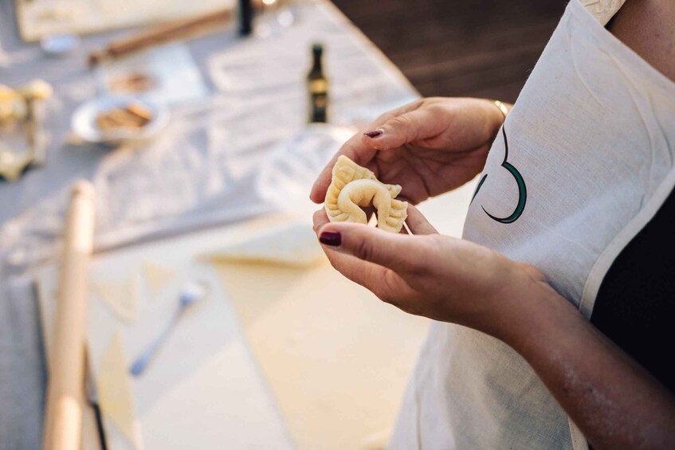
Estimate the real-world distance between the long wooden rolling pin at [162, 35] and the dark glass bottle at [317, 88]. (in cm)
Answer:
Close to 43.3 cm.
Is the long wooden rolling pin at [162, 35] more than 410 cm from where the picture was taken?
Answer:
no
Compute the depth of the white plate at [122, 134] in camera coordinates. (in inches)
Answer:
About 57.3 in from the camera.
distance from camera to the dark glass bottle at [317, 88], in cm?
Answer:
Roughly 145.3 cm.
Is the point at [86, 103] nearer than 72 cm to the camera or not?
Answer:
no
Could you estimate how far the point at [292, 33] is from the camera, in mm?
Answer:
The depth is 1744 mm.
